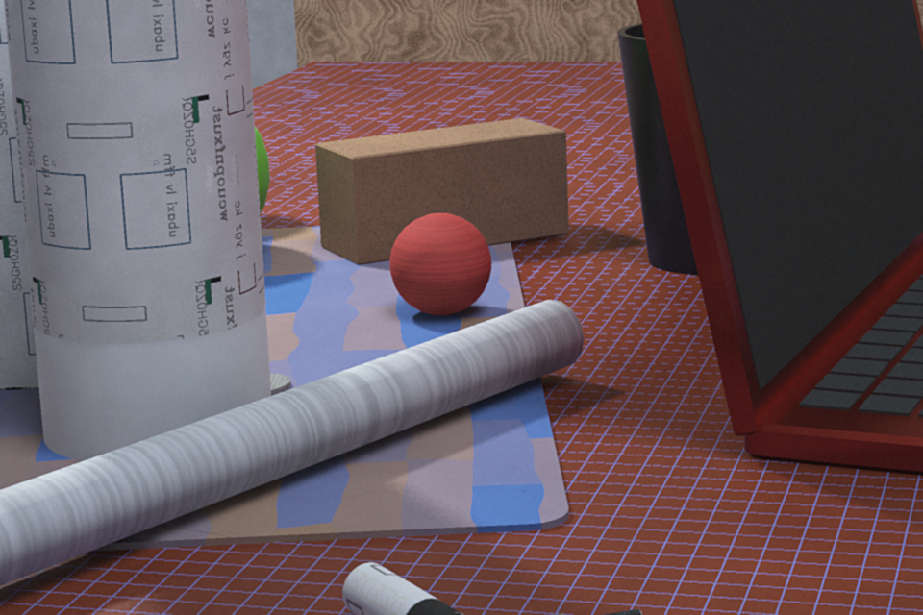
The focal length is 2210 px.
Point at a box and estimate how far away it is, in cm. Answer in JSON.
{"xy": [442, 177], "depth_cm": 96.3}
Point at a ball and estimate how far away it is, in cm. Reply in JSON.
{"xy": [440, 264], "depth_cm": 84.5}
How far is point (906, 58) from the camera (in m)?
0.91
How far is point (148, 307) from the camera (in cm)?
69.0
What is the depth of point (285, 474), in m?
0.68
